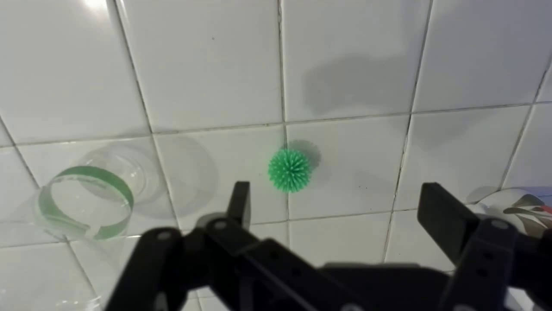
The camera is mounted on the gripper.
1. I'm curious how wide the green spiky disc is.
3.8 cm.
